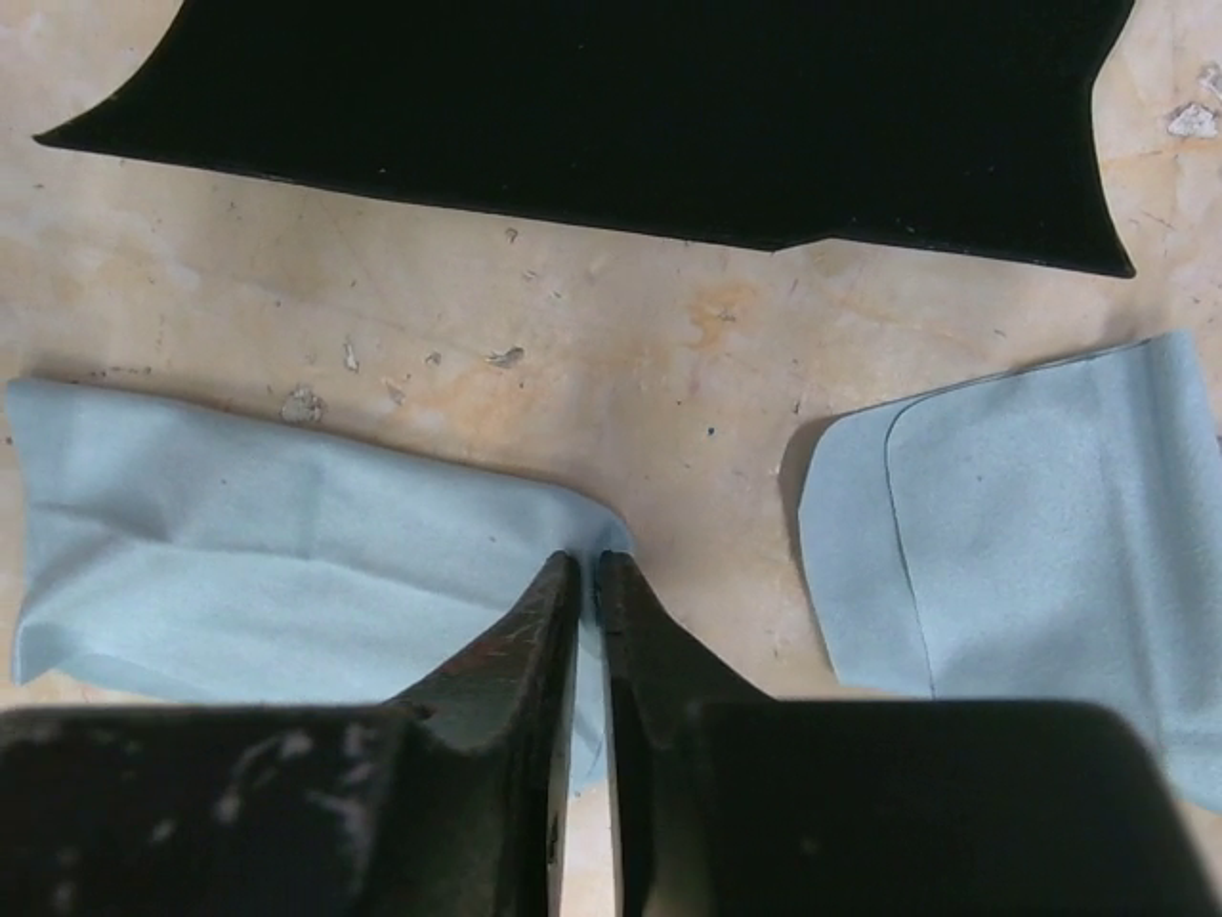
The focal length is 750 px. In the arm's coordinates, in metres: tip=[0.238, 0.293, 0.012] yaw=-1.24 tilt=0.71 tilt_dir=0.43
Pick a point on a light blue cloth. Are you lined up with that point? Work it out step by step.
Light blue cloth: pixel (218, 558)
Going straight down, the gripper lands at: (593, 563)
Error right in the image ≈ -0.077 m
Error up in the image ≈ -0.001 m
Image right, in the arm's axes = (cos(yaw), sin(yaw)) = (cos(-1.24), sin(-1.24)) = (0.325, -0.946)
Image up, in the arm's axes = (-sin(yaw), cos(yaw)) = (0.946, 0.325)
Move = error right × image right + error up × image up = -0.077 × (0.325, -0.946) + (-0.001) × (0.946, 0.325) = (-0.026, 0.073) m
Goal = tip + move = (0.238, 0.293) + (-0.026, 0.073) = (0.212, 0.366) m
Distance to move = √((-0.026)² + 0.073²) = 0.077 m
Lined up (within 0.02 m)? 0.077 ≥ 0.02, so no
